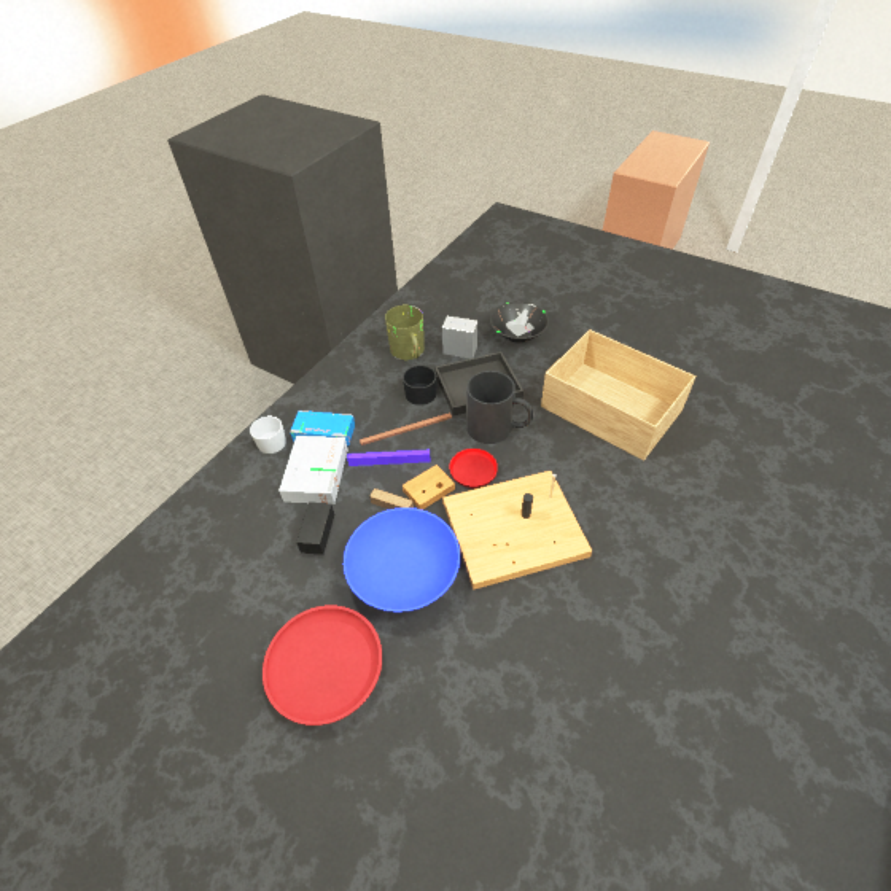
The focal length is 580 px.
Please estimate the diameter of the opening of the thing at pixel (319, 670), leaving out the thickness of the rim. ~0.149 m
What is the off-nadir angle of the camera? ~40 degrees
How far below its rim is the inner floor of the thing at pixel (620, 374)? ~0.082 m
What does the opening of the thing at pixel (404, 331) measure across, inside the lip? ~0.072 m
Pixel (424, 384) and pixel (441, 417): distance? ~0.099 m
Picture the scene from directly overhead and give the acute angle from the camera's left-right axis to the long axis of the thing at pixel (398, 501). ~23 degrees
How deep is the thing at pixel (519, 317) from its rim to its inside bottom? ~0.034 m
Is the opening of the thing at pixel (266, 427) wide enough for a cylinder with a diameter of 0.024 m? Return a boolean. true
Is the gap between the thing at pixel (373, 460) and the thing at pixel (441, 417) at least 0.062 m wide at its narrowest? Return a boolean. false
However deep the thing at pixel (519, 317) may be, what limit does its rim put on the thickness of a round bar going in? ~0.113 m
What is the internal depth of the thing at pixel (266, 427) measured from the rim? ~0.037 m
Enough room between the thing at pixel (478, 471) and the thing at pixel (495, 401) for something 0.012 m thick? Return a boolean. true
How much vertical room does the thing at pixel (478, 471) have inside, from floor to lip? ~0.011 m
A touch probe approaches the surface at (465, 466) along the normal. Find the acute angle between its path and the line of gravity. ~1 degree
